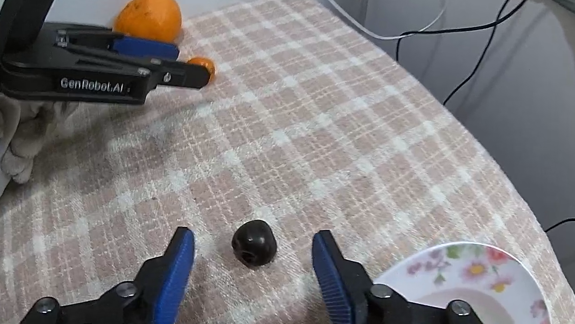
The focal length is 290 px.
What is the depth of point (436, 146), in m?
0.193
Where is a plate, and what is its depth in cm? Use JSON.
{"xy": [480, 275], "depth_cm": 11.4}
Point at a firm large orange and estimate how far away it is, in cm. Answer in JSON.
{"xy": [151, 15], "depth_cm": 23.8}
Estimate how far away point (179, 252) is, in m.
0.101
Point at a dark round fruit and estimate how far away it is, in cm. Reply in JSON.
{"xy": [254, 243], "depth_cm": 14.3}
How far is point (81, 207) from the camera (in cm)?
17.6
